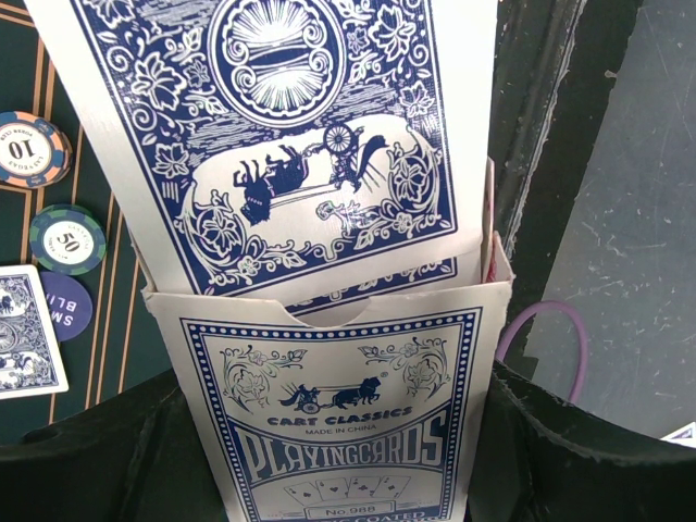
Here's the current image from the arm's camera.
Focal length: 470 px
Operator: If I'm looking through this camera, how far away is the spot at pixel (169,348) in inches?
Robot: The spot at pixel (169,348) has a depth from the camera of 3.5 inches.
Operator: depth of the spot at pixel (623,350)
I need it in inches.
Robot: The photo places the spot at pixel (623,350) at a depth of 16.5 inches.
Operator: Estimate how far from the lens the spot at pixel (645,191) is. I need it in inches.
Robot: From the lens, the spot at pixel (645,191) is about 14.9 inches away.
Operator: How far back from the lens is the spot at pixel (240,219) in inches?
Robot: The photo places the spot at pixel (240,219) at a depth of 3.2 inches.
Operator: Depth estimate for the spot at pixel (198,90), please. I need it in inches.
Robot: Measured from the camera, the spot at pixel (198,90) is 2.9 inches away.
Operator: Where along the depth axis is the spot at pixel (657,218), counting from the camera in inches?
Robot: The range from the camera to the spot at pixel (657,218) is 15.3 inches.
